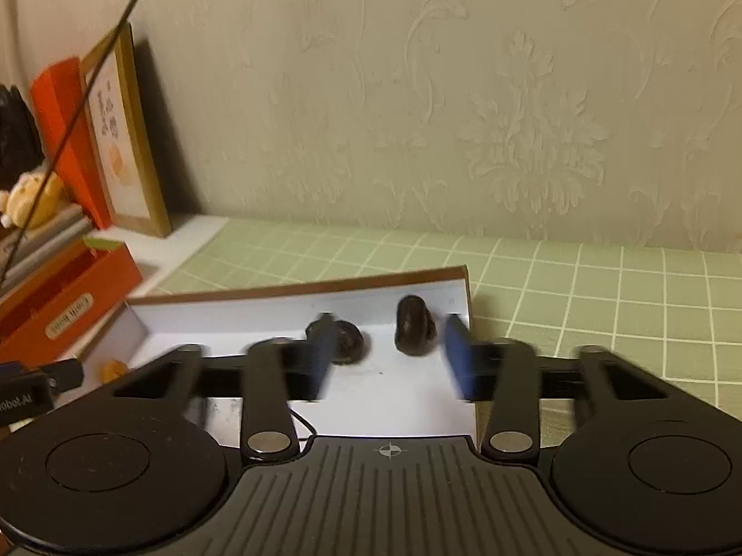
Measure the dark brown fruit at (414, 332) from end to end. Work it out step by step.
Real size ≈ 3.9 cm
Edges: (413, 355), (418, 297)
Apparent size = √((418 - 413)² + (355 - 297)²) = 58 px
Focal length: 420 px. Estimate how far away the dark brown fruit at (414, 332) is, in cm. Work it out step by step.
Distance from the camera = focal length · real size / apparent size = 420 · 3.9 / 58 = 28.2 cm
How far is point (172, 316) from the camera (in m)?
0.332
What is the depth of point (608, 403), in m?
0.063
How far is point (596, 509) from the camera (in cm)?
4.0
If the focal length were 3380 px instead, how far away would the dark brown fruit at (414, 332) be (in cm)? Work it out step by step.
Distance from the camera = focal length · real size / apparent size = 3380 · 3.9 / 58 = 227.3 cm
